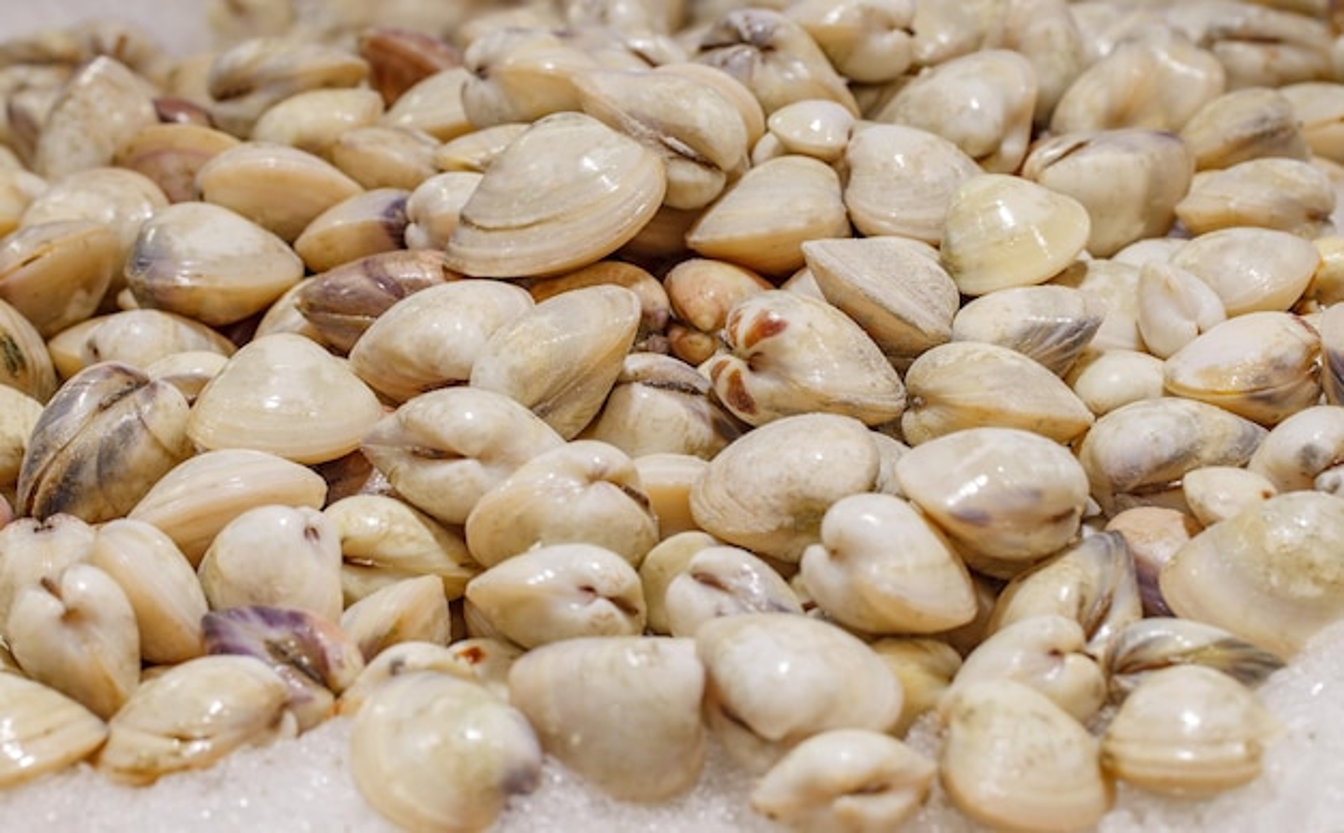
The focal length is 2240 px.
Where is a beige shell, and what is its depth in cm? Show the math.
Location: (559, 200)
Edges: (449, 254), (653, 153)
Size in pixels = sqrt((653 - 449)^2 + (254 - 153)^2) = 228 px
Actual size: about 4.3 cm
Distance = focal length * actual size / size in pixels = 2240 * 4.3 / 228 = 42.2 cm
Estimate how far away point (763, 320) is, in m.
0.40
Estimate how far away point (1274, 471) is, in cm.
38.8
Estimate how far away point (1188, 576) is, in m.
0.37
